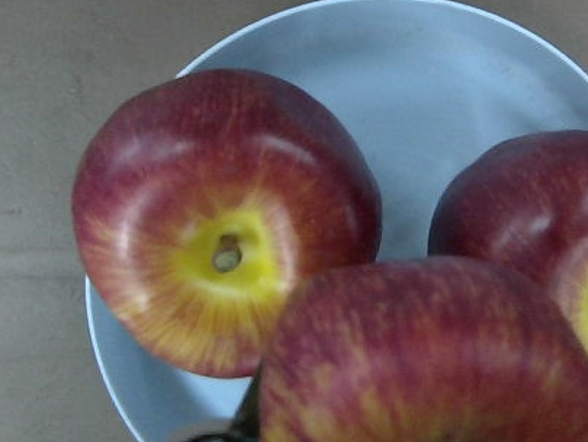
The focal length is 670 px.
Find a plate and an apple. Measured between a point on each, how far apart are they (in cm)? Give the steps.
Plate: pixel (430, 80), depth ≈ 21.5 cm
Apple: pixel (224, 186), depth ≈ 15.1 cm
Difference across the image ≈ 6.0 cm
Depth difference = 21.5 - 15.1 = 6.4 cm
Total distance = √(difference across the image² + depth difference²) = √(6.0² + 6.4²) = 8.8 cm
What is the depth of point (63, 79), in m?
0.214
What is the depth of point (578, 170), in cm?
16.8
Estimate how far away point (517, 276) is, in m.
0.130
